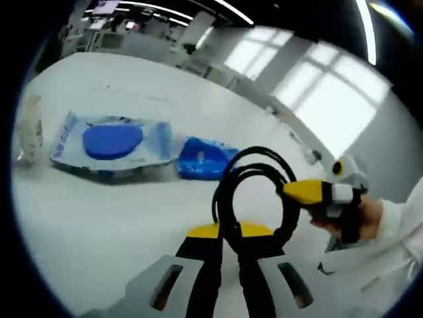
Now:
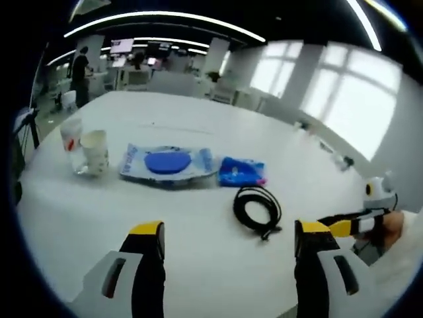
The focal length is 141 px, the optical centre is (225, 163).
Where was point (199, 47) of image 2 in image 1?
[182, 18]
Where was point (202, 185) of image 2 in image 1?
[155, 176]
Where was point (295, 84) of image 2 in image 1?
[273, 70]
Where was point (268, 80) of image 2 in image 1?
[245, 61]
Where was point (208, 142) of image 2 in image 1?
[169, 114]
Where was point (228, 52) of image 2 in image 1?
[210, 28]
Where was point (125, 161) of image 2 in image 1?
[59, 138]
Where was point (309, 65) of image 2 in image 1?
[293, 56]
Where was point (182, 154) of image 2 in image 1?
[132, 127]
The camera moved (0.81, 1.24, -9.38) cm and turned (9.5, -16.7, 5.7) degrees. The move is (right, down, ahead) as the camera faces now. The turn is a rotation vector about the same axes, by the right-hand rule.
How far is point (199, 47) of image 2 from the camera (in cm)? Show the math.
In image 1: (182, 18)
Lens distortion: too large to triangulate
Estimated depth: about 405.1 cm
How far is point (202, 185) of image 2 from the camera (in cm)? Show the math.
In image 1: (155, 176)
Lens distortion: too large to triangulate
Estimated depth: about 30.3 cm
